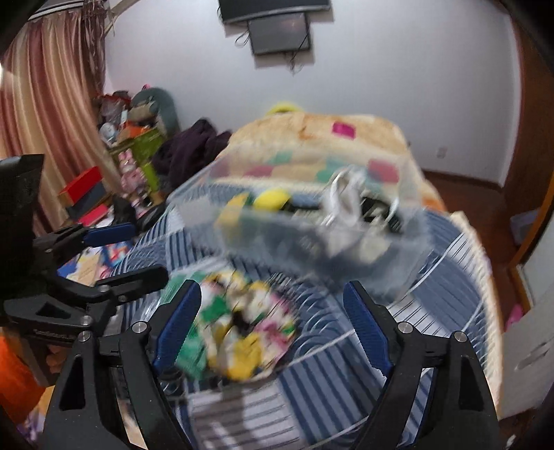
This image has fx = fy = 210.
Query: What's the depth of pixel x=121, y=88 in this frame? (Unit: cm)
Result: 134.0
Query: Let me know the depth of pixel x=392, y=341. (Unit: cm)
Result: 6.4
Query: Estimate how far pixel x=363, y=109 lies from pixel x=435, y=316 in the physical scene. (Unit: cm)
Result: 150.1
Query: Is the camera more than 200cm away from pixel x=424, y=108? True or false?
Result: false
